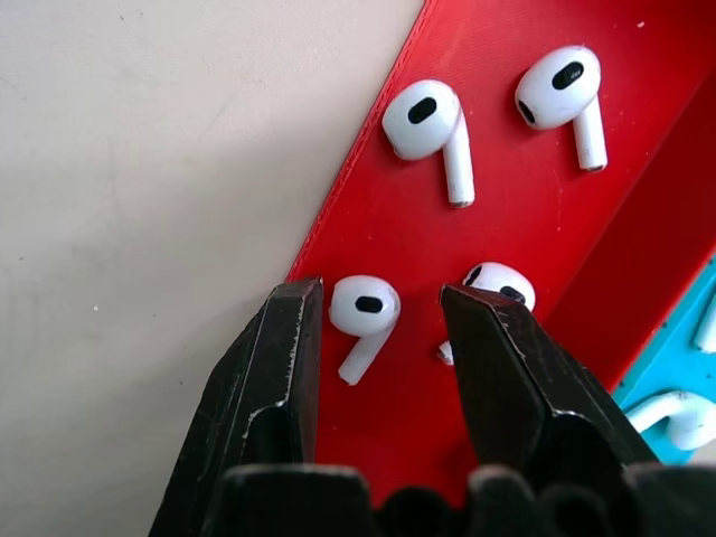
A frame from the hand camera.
Of the pair pixel (539, 206) and pixel (247, 338), the one farther out is pixel (539, 206).
Relative to the camera, the earbuds at pixel (360, 313) sit at a depth of 10.1 cm.
By my estimate, pixel (69, 170) is 10.2 cm from the camera.
Pixel (83, 49) sits 9.7 cm from the camera.
